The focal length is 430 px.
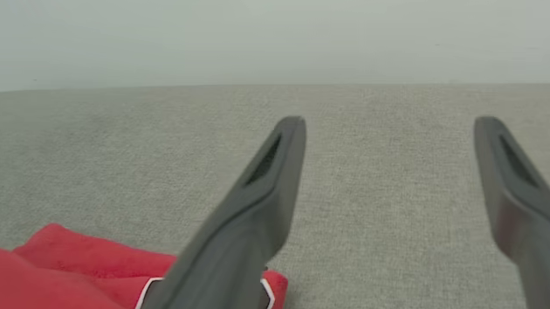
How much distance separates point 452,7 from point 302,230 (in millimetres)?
428

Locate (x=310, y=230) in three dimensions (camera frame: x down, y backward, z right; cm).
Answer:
(5.3, -31.6, 2.6)

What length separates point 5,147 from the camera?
0.53 meters

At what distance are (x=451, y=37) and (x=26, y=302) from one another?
56.2 cm

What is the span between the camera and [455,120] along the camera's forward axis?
39.2 centimetres

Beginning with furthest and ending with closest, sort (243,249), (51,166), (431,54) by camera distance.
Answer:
(431,54)
(51,166)
(243,249)

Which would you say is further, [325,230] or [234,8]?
[234,8]

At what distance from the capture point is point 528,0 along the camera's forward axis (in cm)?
51.9

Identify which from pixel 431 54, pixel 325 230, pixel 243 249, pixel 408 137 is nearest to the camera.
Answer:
pixel 243 249

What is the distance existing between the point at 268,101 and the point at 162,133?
114 millimetres

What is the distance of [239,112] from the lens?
1.608ft

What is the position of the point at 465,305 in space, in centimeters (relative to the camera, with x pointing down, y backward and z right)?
(9.0, -24.2, 11.1)

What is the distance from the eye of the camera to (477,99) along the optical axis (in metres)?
0.42

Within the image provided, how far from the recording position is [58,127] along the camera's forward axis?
544mm

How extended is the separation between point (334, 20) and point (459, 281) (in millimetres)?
478

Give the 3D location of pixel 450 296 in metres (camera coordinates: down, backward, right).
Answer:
(0.086, -0.249, 0.104)

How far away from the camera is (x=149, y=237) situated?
35.2 centimetres

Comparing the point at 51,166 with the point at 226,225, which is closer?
the point at 226,225

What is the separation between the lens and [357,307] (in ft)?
0.85

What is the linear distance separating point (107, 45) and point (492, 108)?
2.187ft

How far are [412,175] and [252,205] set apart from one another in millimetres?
276

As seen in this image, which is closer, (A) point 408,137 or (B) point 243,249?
(B) point 243,249

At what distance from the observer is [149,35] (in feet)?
2.52
